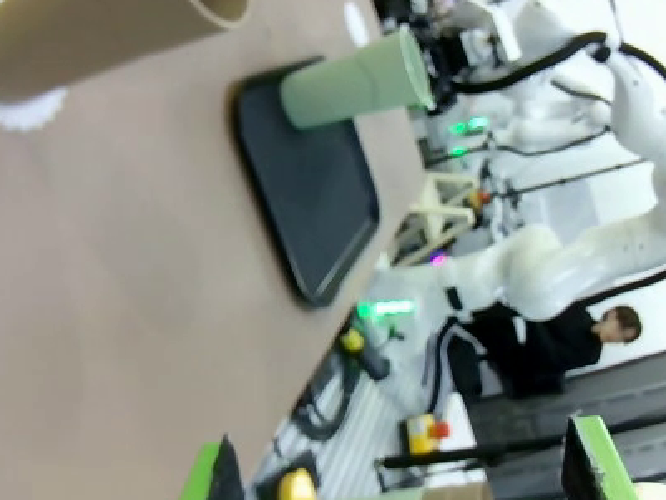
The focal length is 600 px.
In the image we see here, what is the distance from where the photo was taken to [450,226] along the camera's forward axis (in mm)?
2447

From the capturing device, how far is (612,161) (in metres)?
3.06

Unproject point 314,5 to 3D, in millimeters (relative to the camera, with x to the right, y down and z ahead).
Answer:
(-30, -373, 875)

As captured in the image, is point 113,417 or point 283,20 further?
point 283,20

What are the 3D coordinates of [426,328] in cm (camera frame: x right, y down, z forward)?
(19.2, 16.3, 123.9)

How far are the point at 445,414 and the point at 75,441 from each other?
118.0cm

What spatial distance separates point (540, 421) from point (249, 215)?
3.70 m

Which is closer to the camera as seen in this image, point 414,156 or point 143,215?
point 143,215

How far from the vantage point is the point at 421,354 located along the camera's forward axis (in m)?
1.35

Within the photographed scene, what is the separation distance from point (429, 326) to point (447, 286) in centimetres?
10.8

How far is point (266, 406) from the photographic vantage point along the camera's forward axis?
0.54 m

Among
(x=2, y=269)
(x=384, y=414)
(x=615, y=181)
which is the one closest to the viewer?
(x=2, y=269)

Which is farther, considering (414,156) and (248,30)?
(414,156)

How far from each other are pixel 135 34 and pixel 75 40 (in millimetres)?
35

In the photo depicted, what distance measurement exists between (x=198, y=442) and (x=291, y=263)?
227mm

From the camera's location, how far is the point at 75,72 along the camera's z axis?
0.991 ft

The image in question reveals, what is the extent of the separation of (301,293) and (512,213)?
8.643 feet

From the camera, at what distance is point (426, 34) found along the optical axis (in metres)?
0.84

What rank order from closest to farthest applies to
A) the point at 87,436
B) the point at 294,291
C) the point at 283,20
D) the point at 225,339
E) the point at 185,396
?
1. the point at 87,436
2. the point at 185,396
3. the point at 225,339
4. the point at 294,291
5. the point at 283,20

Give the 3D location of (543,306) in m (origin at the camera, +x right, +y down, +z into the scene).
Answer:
(0.386, 0.106, 1.063)

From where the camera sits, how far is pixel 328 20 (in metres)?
0.91

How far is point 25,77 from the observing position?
0.992 feet

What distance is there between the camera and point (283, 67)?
2.304 feet
